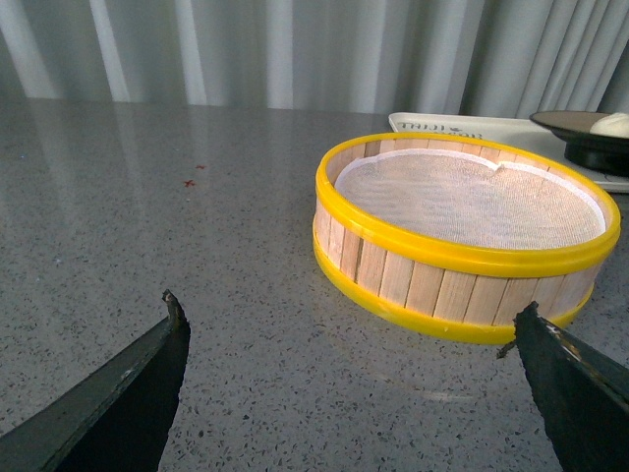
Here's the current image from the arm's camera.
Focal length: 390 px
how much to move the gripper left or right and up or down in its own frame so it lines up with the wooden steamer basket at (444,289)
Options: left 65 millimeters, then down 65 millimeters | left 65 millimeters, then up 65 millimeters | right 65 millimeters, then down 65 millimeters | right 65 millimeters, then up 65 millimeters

right 65 millimeters, then down 65 millimeters

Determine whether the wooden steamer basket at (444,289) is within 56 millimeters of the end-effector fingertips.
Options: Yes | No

No

